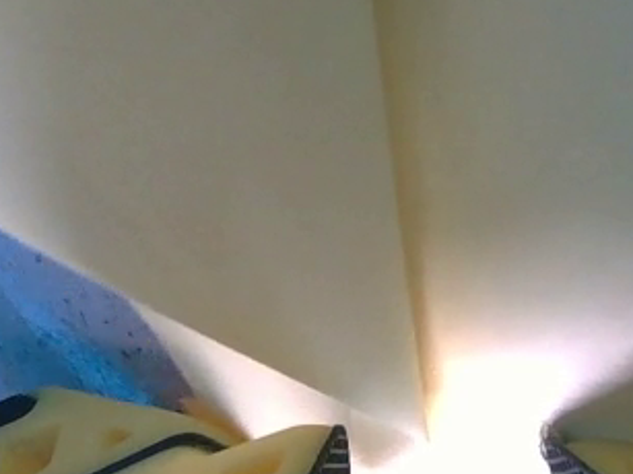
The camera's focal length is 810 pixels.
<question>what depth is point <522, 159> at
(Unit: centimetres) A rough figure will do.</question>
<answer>7 centimetres</answer>
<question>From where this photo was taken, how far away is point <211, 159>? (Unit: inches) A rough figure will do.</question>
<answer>4 inches</answer>
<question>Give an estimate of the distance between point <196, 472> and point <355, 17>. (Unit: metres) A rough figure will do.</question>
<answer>0.05 metres</answer>
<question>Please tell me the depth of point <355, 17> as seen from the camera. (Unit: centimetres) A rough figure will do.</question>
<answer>7 centimetres</answer>
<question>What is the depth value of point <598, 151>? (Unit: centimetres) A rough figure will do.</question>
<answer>6 centimetres</answer>
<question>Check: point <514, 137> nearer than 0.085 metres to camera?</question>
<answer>Yes</answer>
